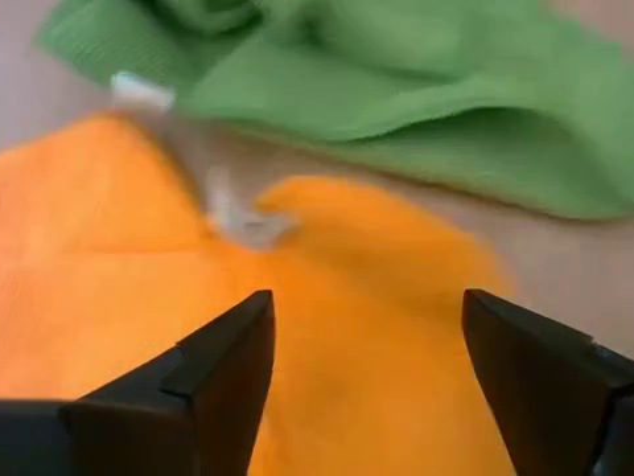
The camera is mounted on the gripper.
Could you tell me how far to the left or right the cloth at (83,266) is from the fingers? Tell me briefly.
Answer:
Roughly 10.5 centimetres to the left for the cloth at (83,266).
How far ahead along the tool axis is the cloth at (83,266) from the TCP? Tell me briefly.
Answer:
Looks like 5.4 centimetres.
